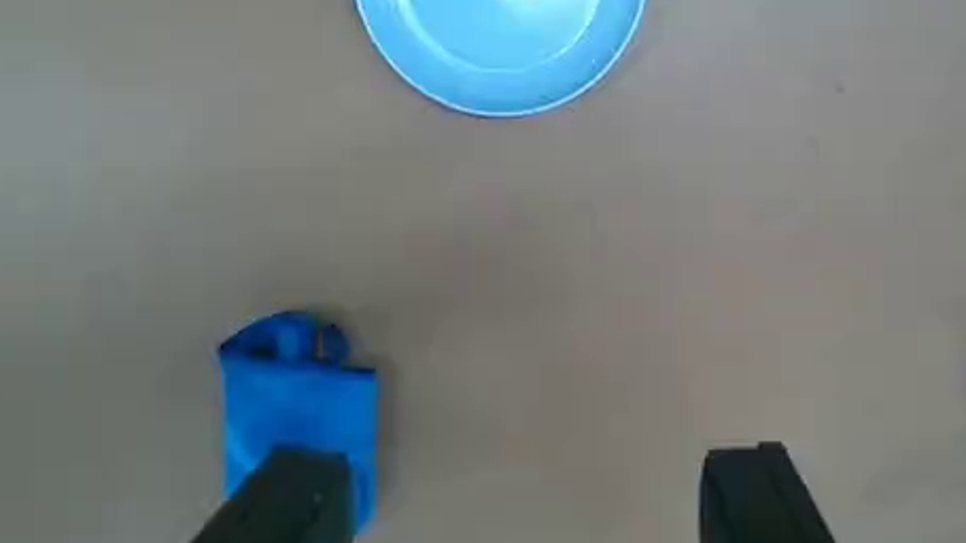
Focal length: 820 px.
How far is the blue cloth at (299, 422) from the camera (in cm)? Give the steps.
True span ≈ 10.8 cm
Endpoints: (223, 422), (378, 422)
Span in the image = 378 - 223 = 155 px
Distance = focal length * true span / span in the image = 820 * 10.8 / 155 = 57.1 cm
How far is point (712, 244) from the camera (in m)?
0.61
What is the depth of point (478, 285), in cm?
61.4
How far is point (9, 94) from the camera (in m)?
0.58
